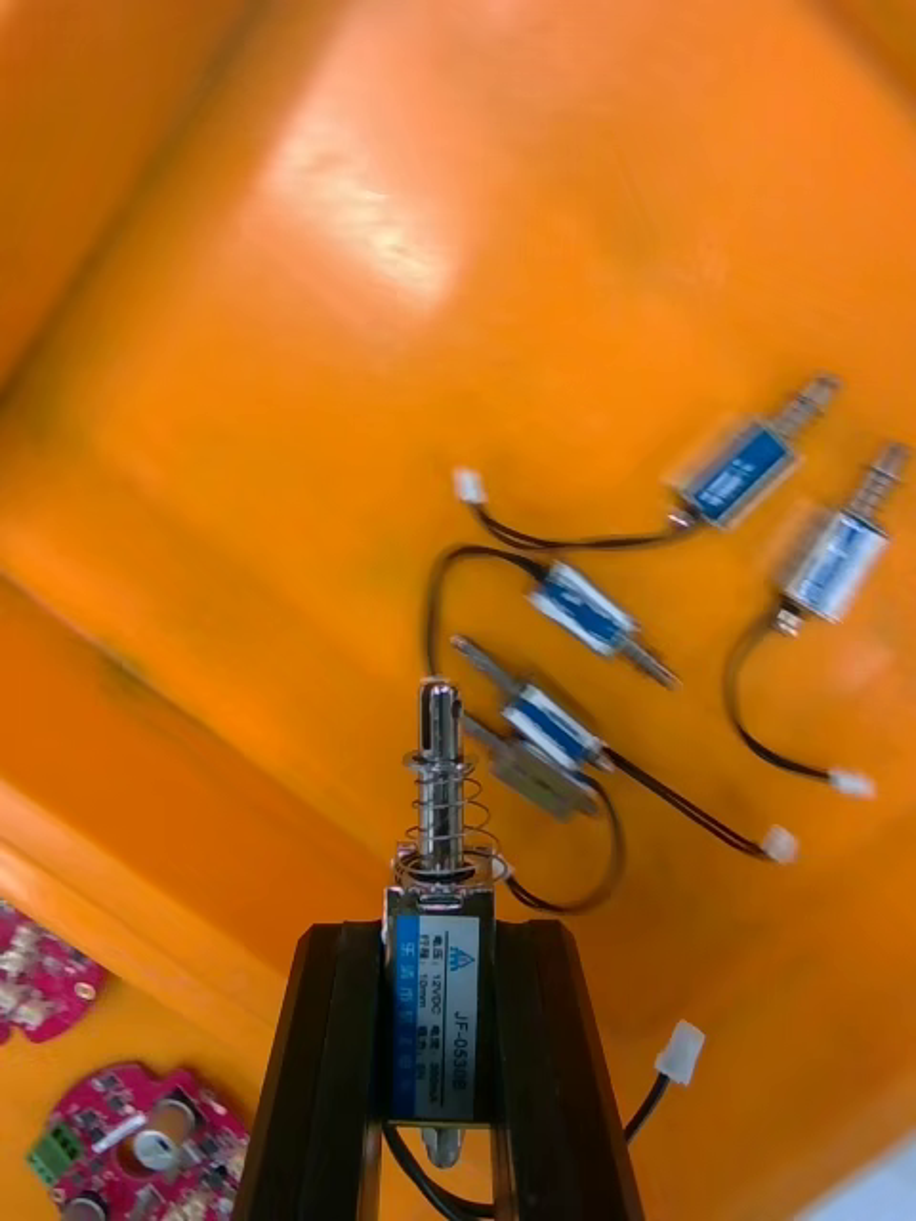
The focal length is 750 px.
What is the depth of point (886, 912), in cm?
22.8
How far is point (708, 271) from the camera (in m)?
0.204
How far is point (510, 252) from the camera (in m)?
0.206
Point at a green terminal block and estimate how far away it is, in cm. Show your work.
Position in the image: (58, 1147)
Endpoints: (40, 1140), (70, 1168)
Apparent size = √((70 − 40)² + (1168 − 1140)²) = 41 px
Real size ≈ 1.6 cm
Depth = focal length × real size ÷ apparent size = 750 × 1.6 ÷ 41 = 29.3 cm
